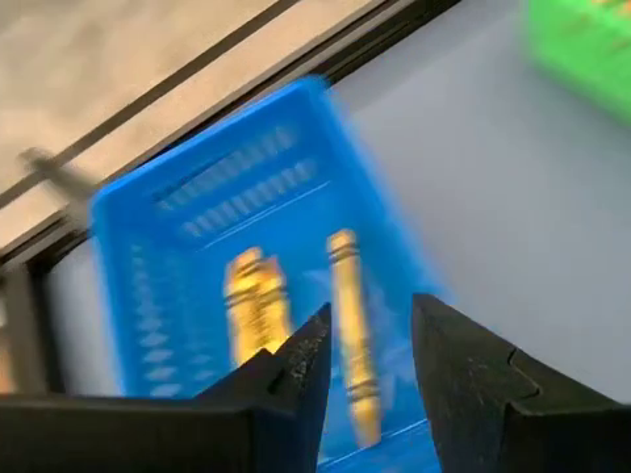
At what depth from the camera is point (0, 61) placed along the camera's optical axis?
1889 mm

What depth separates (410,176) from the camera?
0.215m

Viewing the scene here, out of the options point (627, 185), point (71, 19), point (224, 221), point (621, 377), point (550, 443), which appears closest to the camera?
point (550, 443)

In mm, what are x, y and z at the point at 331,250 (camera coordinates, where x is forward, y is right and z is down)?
(200, 8, 7)

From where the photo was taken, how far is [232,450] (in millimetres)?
35

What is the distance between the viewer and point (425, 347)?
88 millimetres

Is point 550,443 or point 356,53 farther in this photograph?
point 356,53

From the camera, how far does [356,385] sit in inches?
6.77

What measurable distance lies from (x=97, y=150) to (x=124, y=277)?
150.2 centimetres

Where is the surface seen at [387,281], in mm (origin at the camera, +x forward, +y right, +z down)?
(189, 32, 20)

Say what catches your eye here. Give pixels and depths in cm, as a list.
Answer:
- blue basket (200,224): 21.9 cm

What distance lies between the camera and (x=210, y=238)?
0.228 metres

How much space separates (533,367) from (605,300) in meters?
0.132

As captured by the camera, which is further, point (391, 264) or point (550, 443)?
point (391, 264)

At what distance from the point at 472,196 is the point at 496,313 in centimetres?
5.7

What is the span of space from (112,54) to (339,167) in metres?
1.810

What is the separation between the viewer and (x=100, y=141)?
58.92 inches

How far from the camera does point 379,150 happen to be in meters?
0.227
